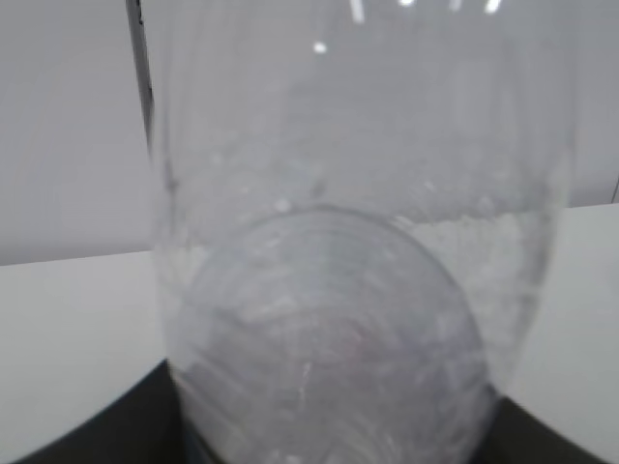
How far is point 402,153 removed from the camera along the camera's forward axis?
39.2 cm

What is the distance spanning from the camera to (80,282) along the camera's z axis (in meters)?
0.322

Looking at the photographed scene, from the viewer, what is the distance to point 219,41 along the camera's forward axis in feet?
1.052

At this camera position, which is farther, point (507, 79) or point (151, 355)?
point (507, 79)

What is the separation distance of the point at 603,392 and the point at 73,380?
0.299 meters

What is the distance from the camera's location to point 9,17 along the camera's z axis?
281mm

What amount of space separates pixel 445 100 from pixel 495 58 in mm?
50

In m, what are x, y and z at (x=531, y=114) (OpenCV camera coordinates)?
(0.189, -0.090, 0.412)

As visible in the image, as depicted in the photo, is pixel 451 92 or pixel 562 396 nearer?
pixel 562 396

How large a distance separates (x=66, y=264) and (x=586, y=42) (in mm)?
439

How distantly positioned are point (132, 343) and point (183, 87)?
17.1cm

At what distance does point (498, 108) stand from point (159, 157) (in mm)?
278

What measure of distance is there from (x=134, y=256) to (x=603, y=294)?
1.205ft

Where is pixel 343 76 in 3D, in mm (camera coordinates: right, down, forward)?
(24, -107, 360)

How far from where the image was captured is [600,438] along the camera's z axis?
0.835 feet

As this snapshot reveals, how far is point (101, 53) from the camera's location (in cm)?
30.2

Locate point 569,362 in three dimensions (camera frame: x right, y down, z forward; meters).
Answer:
(0.164, 0.092, 0.306)

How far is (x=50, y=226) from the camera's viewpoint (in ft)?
1.136

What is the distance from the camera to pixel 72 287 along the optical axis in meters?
0.316

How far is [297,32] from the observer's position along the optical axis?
337mm

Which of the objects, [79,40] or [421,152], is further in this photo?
[421,152]
